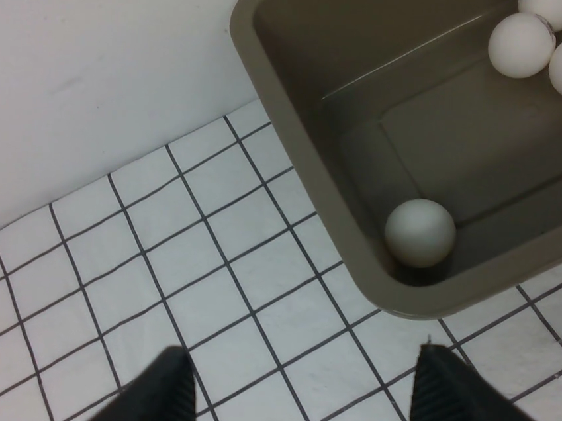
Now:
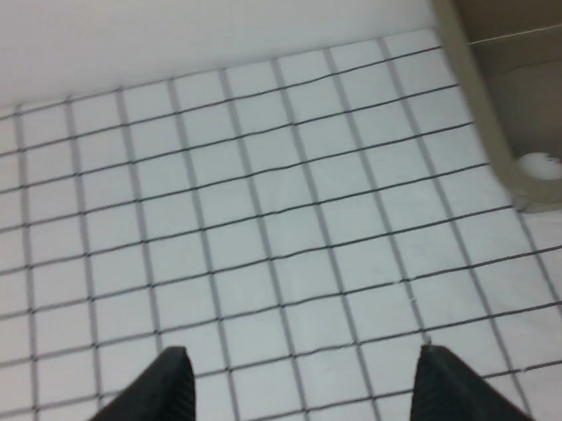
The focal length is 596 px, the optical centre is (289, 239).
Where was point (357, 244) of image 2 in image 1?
[243, 394]
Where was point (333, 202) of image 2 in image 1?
[207, 343]
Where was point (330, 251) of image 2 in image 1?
[214, 414]
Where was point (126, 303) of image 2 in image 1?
out of view
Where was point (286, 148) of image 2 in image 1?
[140, 286]
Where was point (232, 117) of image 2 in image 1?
[71, 262]
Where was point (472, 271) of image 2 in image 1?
[387, 392]
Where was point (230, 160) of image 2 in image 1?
[78, 318]
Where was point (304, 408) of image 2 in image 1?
out of view
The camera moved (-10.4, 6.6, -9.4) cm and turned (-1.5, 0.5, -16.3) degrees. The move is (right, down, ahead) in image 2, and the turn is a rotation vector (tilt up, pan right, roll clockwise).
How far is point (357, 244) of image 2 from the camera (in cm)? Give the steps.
Same point in image 1: (243, 394)
Lens distortion: small
Corrected for the turn = (243, 394) rotated by (1.5, -0.5, 16.3) degrees = (199, 358)
Disparity in x = 199 − 357 = -158 px
Pixels from centre = 199 − 289 = -90 px
Depth = (focal length × move right − pixels from centre × move ahead) ÷ disparity = (596 × (-10.4) − (-90) × (-9.4)) ÷ (-158) = (-6198.4 − 846) ÷ (-158) = -7044.4 ÷ (-158) = 44.6 cm
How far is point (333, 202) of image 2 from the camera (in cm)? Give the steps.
Same point in image 1: (207, 343)
Lens distortion: small
Corrected for the turn = (207, 343) rotated by (1.5, -0.5, 16.3) degrees = (178, 300)
Disparity in x = 178 − 333 = -155 px
Pixels from centre = 178 − 289 = -111 px
Depth = (focal length × move right − pixels from centre × move ahead) ÷ disparity = (596 × (-10.4) − (-111) × (-9.4)) ÷ (-155) = (-6198.4 − 1043.4) ÷ (-155) = -7241.8 ÷ (-155) = 46.7 cm
